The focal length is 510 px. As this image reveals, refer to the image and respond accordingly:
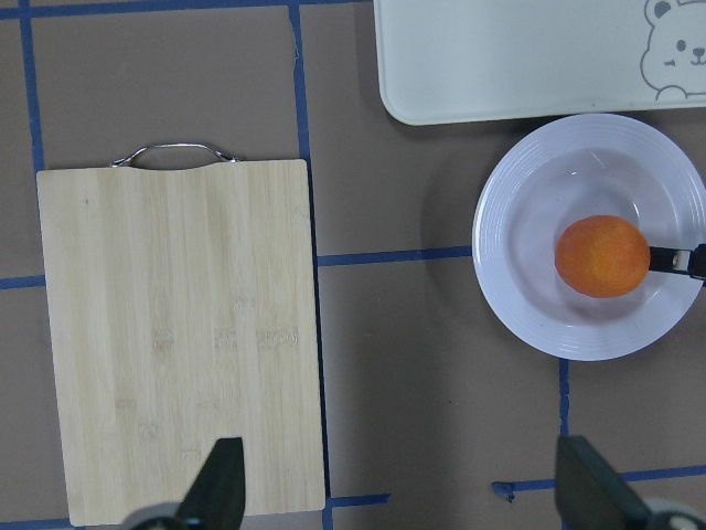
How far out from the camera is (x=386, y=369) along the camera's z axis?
0.498m

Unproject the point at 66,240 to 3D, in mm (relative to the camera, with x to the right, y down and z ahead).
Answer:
(-261, -24, 461)

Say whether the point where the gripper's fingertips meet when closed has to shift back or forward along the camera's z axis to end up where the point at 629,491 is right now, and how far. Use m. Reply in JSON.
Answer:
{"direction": "back", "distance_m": 0.046}

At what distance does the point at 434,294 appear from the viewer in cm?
49.4

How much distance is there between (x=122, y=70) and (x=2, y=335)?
271 mm

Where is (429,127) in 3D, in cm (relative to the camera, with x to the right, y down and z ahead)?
(6.9, -13.1, 48.1)

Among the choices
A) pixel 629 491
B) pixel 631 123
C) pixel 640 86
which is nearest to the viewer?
pixel 629 491

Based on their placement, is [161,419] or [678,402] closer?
[161,419]

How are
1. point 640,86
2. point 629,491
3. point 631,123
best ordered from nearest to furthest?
1. point 629,491
2. point 631,123
3. point 640,86

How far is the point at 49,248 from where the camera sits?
462 mm

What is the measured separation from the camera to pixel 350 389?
1.634 feet

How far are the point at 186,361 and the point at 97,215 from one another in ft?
0.507

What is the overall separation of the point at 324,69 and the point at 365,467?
38.4 cm

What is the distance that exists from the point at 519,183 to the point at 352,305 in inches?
7.47

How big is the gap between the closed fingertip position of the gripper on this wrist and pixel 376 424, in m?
0.356

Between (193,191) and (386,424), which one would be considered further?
(386,424)

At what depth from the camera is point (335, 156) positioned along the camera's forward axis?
1.573 ft

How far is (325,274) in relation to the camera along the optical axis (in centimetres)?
48.7

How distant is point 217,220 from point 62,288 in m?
0.155

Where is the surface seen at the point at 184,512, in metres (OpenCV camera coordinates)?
(-0.038, 0.054, 0.112)

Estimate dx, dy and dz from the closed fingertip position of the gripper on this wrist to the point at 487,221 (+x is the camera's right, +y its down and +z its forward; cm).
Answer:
(10.5, -9.8, 29.8)

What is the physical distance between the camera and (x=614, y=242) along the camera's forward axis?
0.423m

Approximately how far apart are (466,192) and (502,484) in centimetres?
29.2

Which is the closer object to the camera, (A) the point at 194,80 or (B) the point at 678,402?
(A) the point at 194,80

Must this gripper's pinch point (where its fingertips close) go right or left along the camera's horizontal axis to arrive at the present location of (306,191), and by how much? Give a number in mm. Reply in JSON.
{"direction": "left", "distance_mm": 58}

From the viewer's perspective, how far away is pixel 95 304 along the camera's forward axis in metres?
0.466

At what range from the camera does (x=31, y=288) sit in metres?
0.477
